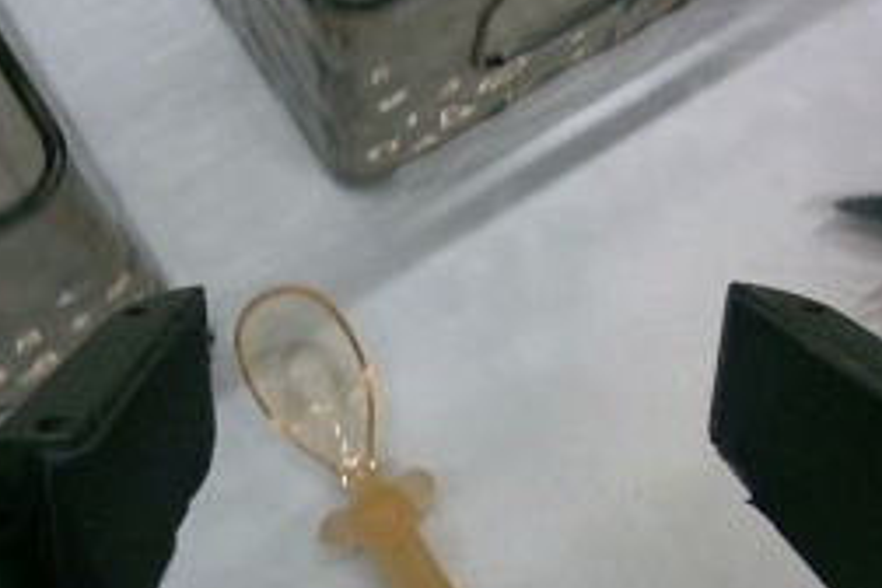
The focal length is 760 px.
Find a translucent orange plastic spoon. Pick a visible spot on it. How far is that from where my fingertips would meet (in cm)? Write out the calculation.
Where the fingertips would meet: at (469, 331), depth ≈ 11.4 cm
Translucent orange plastic spoon: at (299, 358), depth ≈ 18.6 cm
Ahead = object depth − fingertip depth = 18.6 − 11.4 = 7.2 cm
Right of the fingertips ≈ -3.5 cm
Down from the fingertips ≈ 1.1 cm
Straight-line distance = √(ahead² + right² + down²) = √(7.2² + (-3.5)² + 1.1²) = 8.1 cm
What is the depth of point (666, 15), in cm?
21.7
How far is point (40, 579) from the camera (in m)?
0.067
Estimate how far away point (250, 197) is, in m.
0.199
